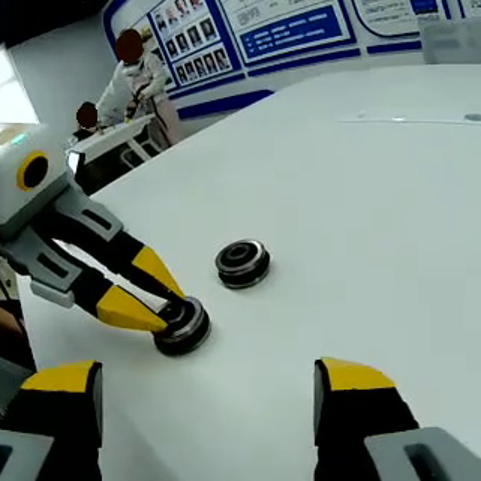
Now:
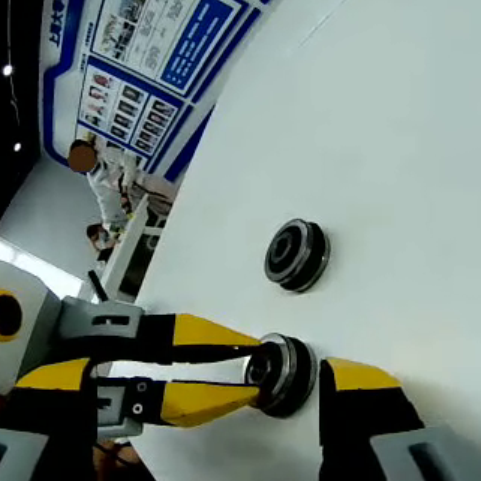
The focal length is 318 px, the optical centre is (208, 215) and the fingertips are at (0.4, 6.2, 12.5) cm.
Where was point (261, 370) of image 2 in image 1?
[173, 314]
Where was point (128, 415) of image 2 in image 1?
[73, 290]
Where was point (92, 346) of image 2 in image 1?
[71, 227]
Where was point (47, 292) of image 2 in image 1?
[65, 170]
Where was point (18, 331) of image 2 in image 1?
[33, 187]
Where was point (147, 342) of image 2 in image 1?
[113, 250]
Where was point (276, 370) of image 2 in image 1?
[184, 321]
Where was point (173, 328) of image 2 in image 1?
[137, 252]
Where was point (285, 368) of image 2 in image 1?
[190, 323]
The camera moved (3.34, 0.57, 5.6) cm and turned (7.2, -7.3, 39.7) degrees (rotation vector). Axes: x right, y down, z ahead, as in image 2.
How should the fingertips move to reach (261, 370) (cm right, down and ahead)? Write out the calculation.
Same point in image 1: (173, 314)
Lens distortion: large, but it has little effect on this depth
Corrected for the turn = (173, 314) rotated by (-7.2, 7.3, -39.7) degrees = (299, 343)
Disparity in x = 299 − 261 = 38 px
Pixels from centre = 299 − 208 = 91 px
Depth = (focal length × move right − pixels from centre × move ahead) / disparity = (318 × 3.34 − 91 × 5.6) / 38 = (1062.12 − 509.6) / 38 = 552.52 / 38 = 14.5 cm
Right of the camera ≈ 2.7 cm
Down from the camera ≈ 7.8 cm
Offset = (right, down, depth) − fingertips = (2.7, 7.8, 14.5) − (0.4, 6.2, 12.5) = (2.3, 1.6, 2.0) cm
If I closed now, would that point be between the fingertips? no
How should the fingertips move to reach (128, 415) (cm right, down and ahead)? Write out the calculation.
Same point in image 1: (73, 290)
Lens distortion: too large to triangulate
Estimated depth ≈ 13.2 cm
Right of the camera ≈ -4.0 cm
Down from the camera ≈ 10.0 cm
Offset = (right, down, depth) − fingertips = (-4.0, 10.0, 13.2) − (0.4, 6.2, 12.5) = (-4.4, 3.8, 0.7) cm
If I closed now, would that point be between the fingertips? no
